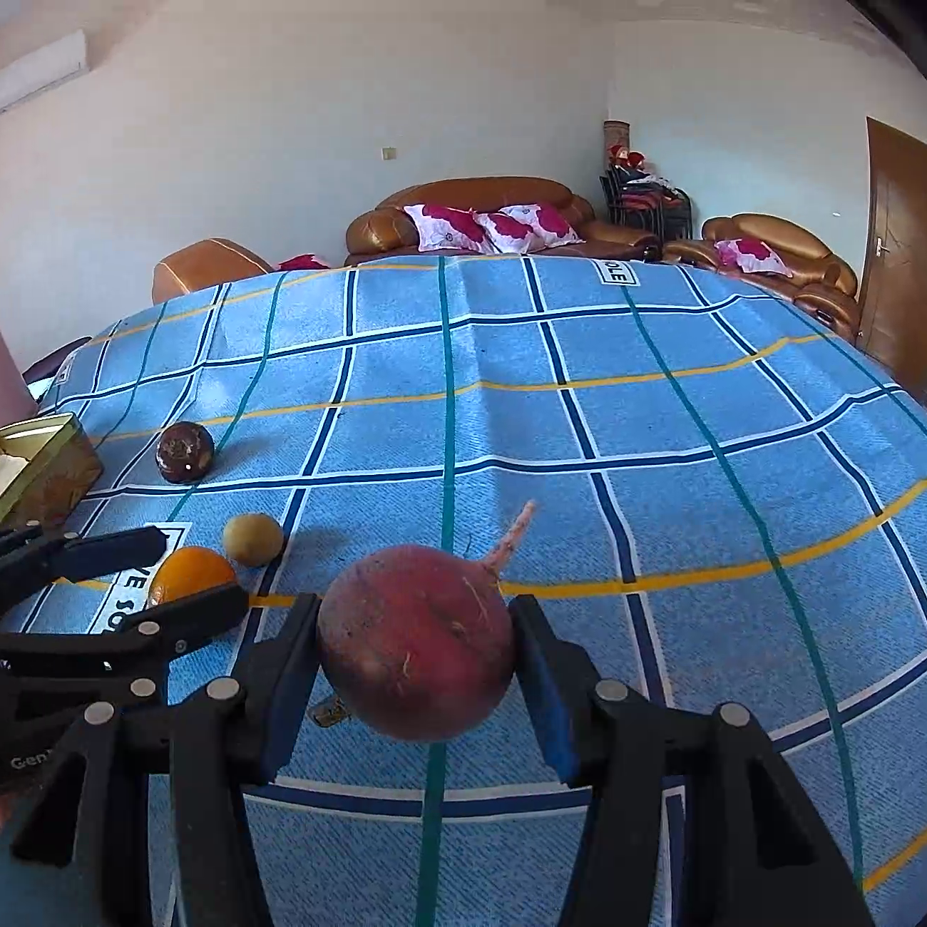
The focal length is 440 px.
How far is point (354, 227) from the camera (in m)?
2.292
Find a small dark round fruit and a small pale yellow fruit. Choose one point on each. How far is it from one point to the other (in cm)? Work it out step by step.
Small dark round fruit: at (185, 455), depth: about 24.3 cm
Small pale yellow fruit: at (252, 539), depth: about 18.0 cm
Difference across the image: about 8.3 cm
Depth difference = 24.3 - 18.0 = 6.3 cm
Straight-line distance = sqrt(difference across the image^2 + depth difference^2) = sqrt(8.3^2 + 6.3^2) = 10.4 cm
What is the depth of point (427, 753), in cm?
12.1
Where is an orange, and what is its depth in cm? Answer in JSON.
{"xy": [192, 571], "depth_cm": 15.2}
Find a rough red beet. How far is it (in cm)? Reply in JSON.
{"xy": [414, 625], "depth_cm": 9.0}
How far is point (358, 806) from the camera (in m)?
0.109
